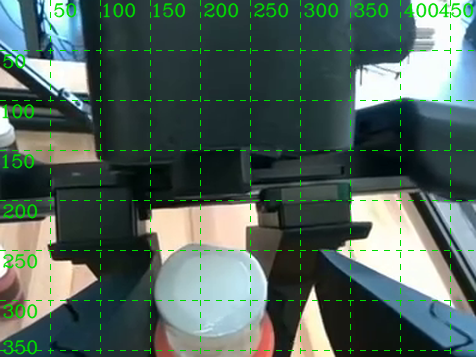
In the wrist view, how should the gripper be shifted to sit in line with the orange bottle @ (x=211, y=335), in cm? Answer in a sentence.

To point right at the orange bottle @ (x=211, y=335), I need to shift 0.9 centimetres to the left and 0.6 centimetres down.

